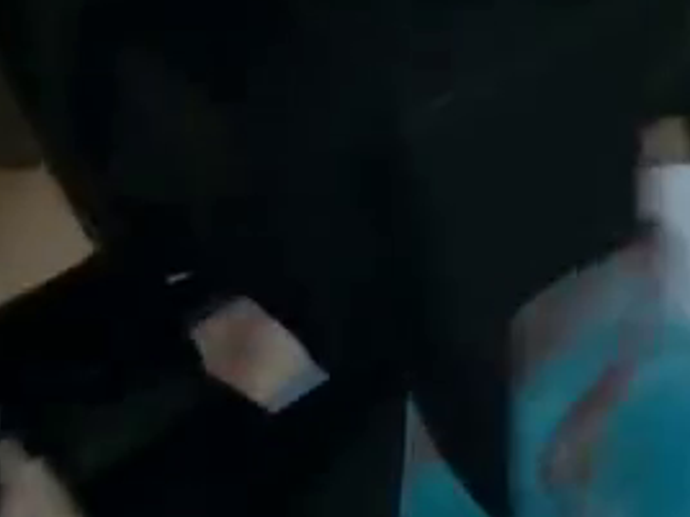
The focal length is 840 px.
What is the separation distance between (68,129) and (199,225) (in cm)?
2.2

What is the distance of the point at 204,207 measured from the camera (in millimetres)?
122

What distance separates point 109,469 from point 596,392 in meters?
0.270

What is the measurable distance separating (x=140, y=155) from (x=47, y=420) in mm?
44

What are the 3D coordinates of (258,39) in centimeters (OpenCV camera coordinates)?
(-0.9, -2.5, 9.7)

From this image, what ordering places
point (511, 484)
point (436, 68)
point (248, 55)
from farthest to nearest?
point (511, 484) → point (248, 55) → point (436, 68)

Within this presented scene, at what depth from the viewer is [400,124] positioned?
0.080 m

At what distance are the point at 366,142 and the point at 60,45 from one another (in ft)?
0.167

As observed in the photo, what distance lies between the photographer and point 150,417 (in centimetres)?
13.7

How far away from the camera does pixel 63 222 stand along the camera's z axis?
0.468 metres

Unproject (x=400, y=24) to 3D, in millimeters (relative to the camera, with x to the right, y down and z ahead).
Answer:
(5, -22, 81)

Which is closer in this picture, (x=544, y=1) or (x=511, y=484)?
(x=544, y=1)

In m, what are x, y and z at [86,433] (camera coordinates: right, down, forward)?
(-0.038, 0.026, 0.134)

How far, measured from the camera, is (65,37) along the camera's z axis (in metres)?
0.115

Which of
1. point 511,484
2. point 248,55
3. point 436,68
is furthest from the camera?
point 511,484

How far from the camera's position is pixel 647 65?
0.309 ft

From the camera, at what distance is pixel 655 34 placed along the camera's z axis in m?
0.091

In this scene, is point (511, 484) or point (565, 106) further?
point (511, 484)

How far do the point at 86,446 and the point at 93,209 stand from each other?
1.41 inches

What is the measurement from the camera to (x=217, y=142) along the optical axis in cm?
11.6

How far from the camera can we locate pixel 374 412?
92mm

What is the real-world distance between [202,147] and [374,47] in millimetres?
43
